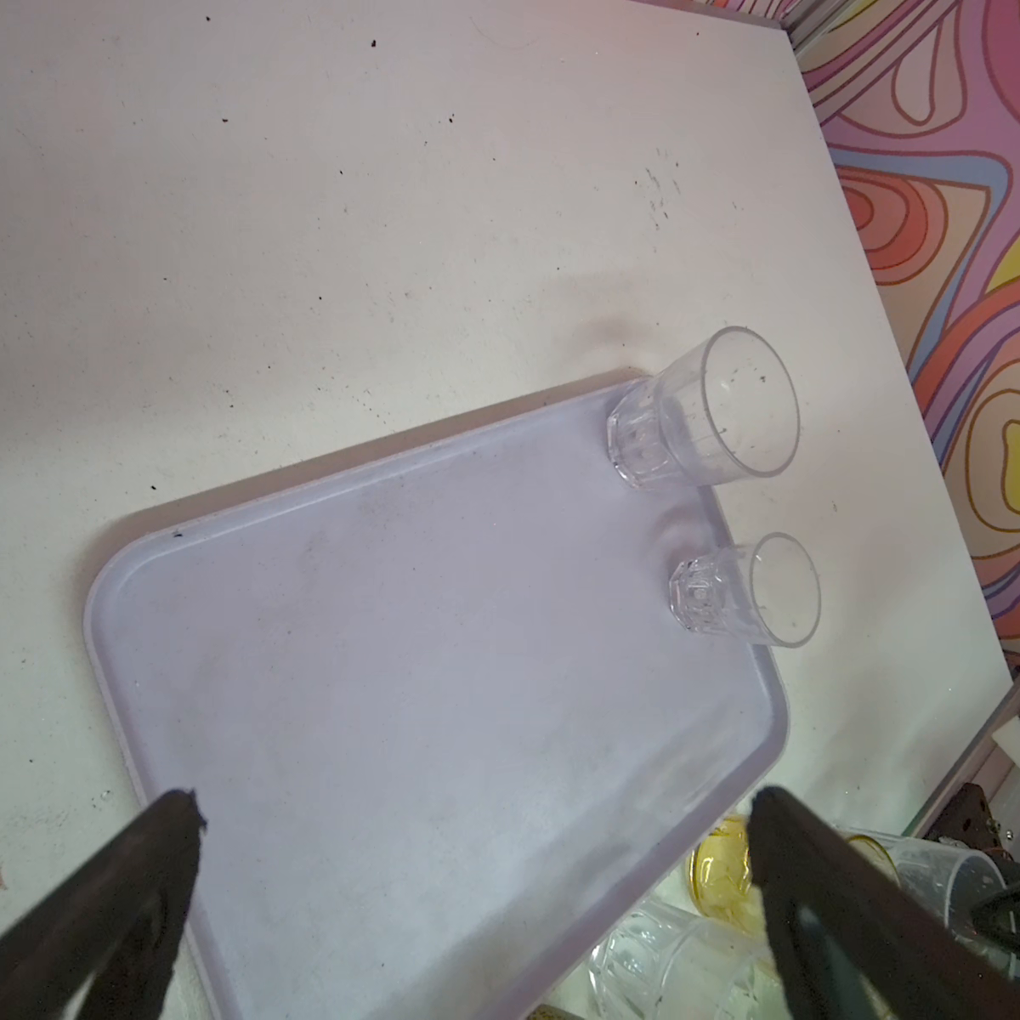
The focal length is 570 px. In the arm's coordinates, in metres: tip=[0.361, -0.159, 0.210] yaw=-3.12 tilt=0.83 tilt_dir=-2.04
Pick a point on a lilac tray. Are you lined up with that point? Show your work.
Lilac tray: at (398, 653)
Spot straight below the gripper: (271, 719)
Gap right in the image ≈ 0.061 m
Gap up in the image ≈ 0.028 m
Image right, in the arm's axes = (cos(yaw), sin(yaw)) = (cos(-3.12), sin(-3.12)) = (-1.000, -0.022)
Image up, in the arm's axes = (-sin(yaw), cos(yaw)) = (0.022, -1.000)
Move = gap right * image right + gap up * image up = 0.061 * (-1.000, -0.022) + 0.028 * (0.022, -1.000) = (-0.060, -0.029) m
New position = tip + move = (0.361, -0.159) + (-0.060, -0.029) = (0.301, -0.188) m
Distance to move = sqrt((-0.060)^2 + (-0.029)^2) = 0.067 m
Lined up (within 0.02 m)? 0.067 >= 0.02, so no
